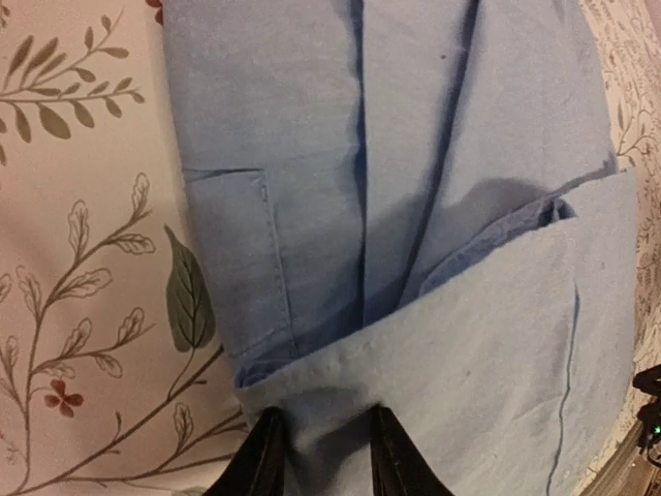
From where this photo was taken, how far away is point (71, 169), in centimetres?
7.8
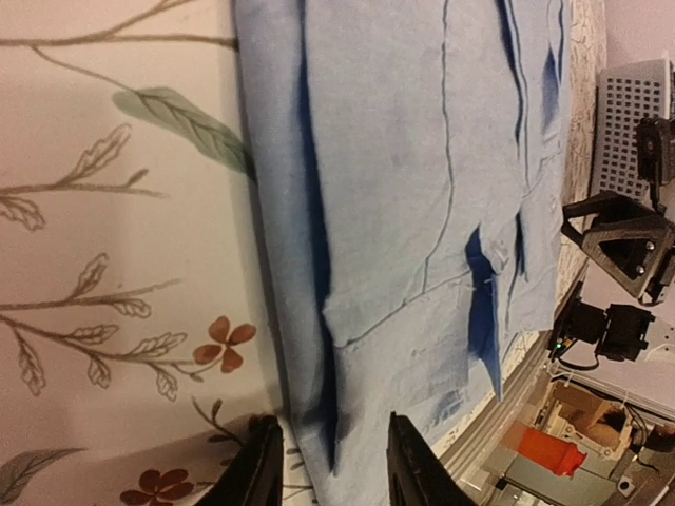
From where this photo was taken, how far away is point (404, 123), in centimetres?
8.9
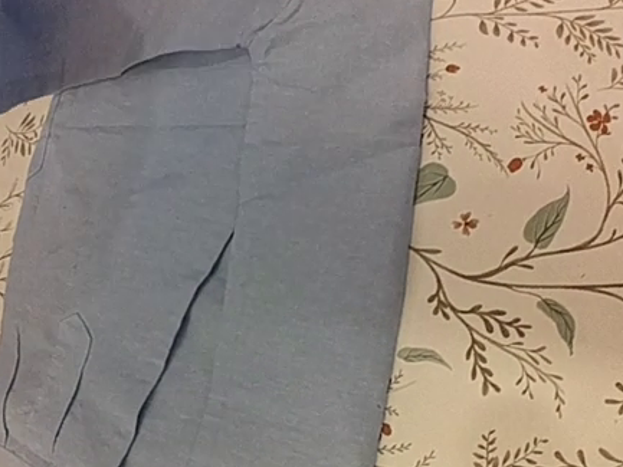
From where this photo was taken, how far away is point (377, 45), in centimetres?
25.3
